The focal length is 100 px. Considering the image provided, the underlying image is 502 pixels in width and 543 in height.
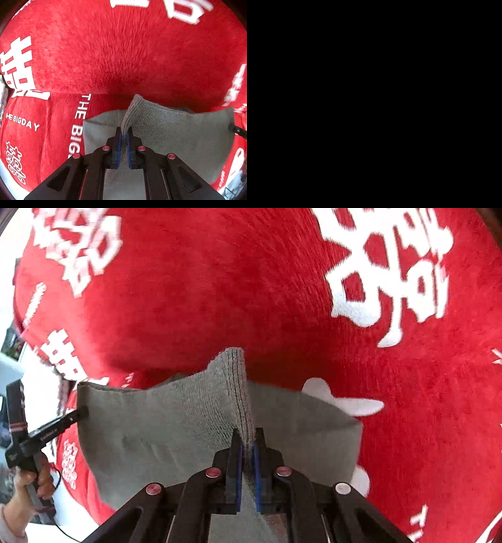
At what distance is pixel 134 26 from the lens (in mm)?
117

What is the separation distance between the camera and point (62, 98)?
11.39 inches

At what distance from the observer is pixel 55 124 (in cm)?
23.9

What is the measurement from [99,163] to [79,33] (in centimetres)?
20.1

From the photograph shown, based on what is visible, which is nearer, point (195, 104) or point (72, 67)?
point (72, 67)

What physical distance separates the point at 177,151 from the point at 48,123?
385mm

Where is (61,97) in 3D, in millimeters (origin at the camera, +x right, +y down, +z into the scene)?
(-231, -29, 293)

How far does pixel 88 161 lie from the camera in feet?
0.216

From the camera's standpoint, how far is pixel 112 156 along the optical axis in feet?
0.243

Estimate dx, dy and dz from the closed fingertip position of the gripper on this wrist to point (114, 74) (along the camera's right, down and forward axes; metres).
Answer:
(-0.019, -0.096, 0.054)

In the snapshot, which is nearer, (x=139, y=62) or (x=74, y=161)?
(x=74, y=161)

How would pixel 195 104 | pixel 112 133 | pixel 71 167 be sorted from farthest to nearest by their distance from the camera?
pixel 195 104 > pixel 112 133 > pixel 71 167

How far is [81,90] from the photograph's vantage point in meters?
0.224

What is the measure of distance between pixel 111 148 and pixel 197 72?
0.738 ft

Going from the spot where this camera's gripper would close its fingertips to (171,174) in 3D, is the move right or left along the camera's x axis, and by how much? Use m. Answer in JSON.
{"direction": "right", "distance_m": 0.035}

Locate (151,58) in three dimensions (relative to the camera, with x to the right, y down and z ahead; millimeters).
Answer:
(49, -84, 154)

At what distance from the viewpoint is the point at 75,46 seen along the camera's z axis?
0.144m

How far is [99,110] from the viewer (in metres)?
0.266

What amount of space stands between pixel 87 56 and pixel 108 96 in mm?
152

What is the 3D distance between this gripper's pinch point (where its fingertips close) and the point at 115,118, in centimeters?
11.5

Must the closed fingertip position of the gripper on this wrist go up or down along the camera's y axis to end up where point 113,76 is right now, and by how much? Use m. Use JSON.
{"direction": "up", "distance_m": 0.093}

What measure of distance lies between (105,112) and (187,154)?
0.246m

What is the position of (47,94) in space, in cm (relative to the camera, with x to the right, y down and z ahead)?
(-30.7, -4.3, 29.0)

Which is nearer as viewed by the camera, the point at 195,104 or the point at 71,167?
the point at 71,167

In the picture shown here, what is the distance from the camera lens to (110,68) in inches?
6.80

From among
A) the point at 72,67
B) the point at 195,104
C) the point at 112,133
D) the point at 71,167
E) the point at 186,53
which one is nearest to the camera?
the point at 71,167

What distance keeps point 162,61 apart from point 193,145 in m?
0.224
